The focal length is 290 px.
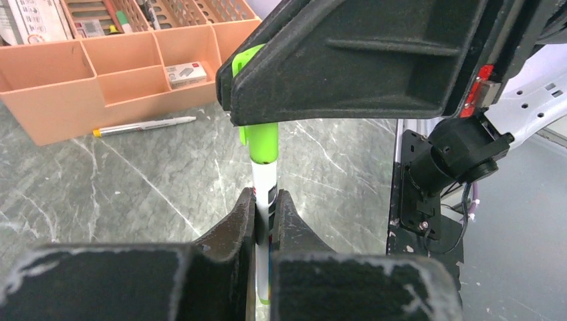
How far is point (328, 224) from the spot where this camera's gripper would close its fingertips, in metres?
0.262

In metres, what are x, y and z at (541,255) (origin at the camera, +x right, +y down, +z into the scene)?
(0.428, 0.154, 0.472)

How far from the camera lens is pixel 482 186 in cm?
51.8

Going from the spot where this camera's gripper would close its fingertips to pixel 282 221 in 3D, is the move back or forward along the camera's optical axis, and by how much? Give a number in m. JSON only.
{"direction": "back", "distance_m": 0.052}

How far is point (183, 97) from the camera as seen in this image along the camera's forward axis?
404 millimetres

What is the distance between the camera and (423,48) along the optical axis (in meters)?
0.096

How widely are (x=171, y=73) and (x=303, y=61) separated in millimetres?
360

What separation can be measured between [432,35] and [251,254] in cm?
9.4

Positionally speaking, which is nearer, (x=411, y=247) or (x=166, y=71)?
(x=166, y=71)

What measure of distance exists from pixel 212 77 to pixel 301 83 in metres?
0.377

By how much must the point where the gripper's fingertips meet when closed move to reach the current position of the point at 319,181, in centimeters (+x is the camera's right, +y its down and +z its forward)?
(6.0, 1.1, 27.7)

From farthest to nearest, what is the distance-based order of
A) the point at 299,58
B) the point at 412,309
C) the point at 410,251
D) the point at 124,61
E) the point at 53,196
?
the point at 410,251, the point at 124,61, the point at 53,196, the point at 299,58, the point at 412,309

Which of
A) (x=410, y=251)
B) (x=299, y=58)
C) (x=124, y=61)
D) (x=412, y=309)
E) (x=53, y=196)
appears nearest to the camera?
(x=412, y=309)

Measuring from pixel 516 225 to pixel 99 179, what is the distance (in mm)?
647

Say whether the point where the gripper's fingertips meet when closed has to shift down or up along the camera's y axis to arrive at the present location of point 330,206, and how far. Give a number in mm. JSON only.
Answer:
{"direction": "down", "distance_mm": 45}

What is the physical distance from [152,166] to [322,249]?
340 millimetres

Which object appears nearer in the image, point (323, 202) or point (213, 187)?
point (213, 187)

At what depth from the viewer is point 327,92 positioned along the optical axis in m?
0.097

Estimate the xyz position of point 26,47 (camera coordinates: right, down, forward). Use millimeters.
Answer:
(-272, -121, 303)

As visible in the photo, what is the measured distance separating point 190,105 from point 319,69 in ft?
1.217

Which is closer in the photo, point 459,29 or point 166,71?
point 459,29

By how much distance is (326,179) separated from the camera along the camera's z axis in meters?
0.432

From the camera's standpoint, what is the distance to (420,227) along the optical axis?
1.382ft

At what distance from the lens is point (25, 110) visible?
29.3 cm

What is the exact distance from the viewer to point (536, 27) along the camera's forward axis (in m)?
0.094

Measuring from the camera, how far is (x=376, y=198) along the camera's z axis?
439 millimetres

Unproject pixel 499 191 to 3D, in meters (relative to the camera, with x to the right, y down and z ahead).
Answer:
(0.400, 0.054, 0.527)
